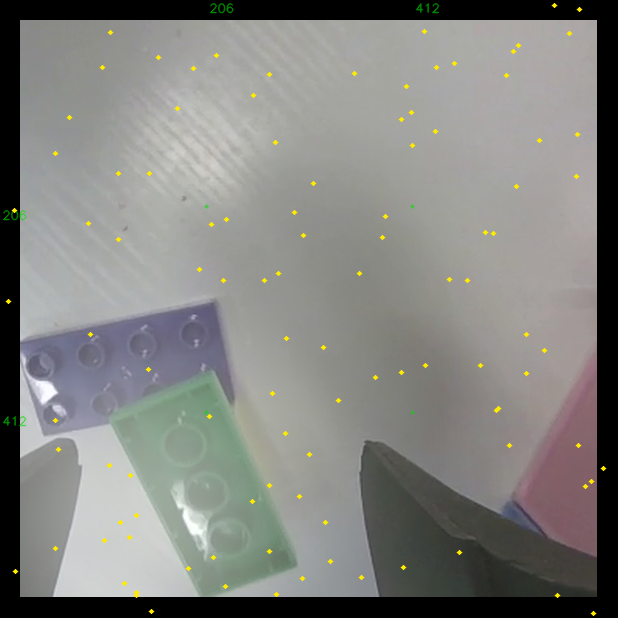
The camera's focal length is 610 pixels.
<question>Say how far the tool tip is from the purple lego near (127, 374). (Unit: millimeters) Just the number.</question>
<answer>53</answer>
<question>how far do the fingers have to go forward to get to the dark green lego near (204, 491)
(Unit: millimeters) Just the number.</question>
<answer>7</answer>
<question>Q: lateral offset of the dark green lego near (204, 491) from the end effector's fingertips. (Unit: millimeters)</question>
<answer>5 to the left</answer>
